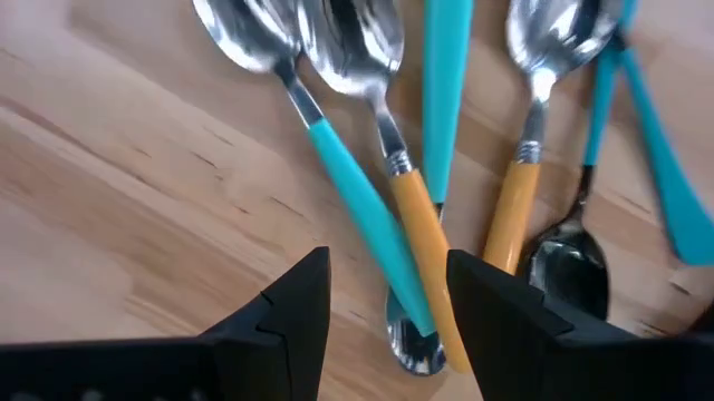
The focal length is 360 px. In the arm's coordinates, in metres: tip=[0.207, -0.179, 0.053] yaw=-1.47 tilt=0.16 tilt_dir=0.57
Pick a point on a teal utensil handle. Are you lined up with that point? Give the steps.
Teal utensil handle: at (440, 35)
Going straight down, the gripper lands at: (397, 221)
Error right in the picture ≈ 0.015 m
Error up in the picture ≈ 0.074 m
Picture right, in the arm's axes = (cos(yaw), sin(yaw)) = (cos(-1.47), sin(-1.47)) = (0.101, -0.995)
Picture up, in the arm's axes = (-sin(yaw), cos(yaw)) = (0.995, 0.101)
Move = error right × picture right + error up × picture up = 0.015 × (0.101, -0.995) + 0.074 × (0.995, 0.101) = (0.075, -0.007) m
Target = tip + move = (0.207, -0.179) + (0.075, -0.007) = (0.282, -0.186) m
Distance to move = √(0.075² + (-0.007)²) = 0.075 m
Lined up (within 0.02 m)? 0.075 ≥ 0.02, so no
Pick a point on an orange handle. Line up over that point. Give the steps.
Orange handle: at (425, 233)
Going straight down, the gripper lands at: (397, 221)
Error right in the picture ≈ 0.011 m
Error up in the picture ≈ -0.002 m
Picture right, in the arm's axes = (cos(yaw), sin(yaw)) = (cos(-1.47), sin(-1.47)) = (0.101, -0.995)
Picture up, in the arm's axes = (-sin(yaw), cos(yaw)) = (0.995, 0.101)
Move = error right × picture right + error up × picture up = 0.011 × (0.101, -0.995) + (-0.002) × (0.995, 0.101) = (-0.001, -0.011) m
Target = tip + move = (0.207, -0.179) + (-0.001, -0.011) = (0.206, -0.190) m
Distance to move = √((-0.001)² + (-0.011)²) = 0.011 m
Already lined up (within 0.02 m)? 0.011 < 0.02, so yes
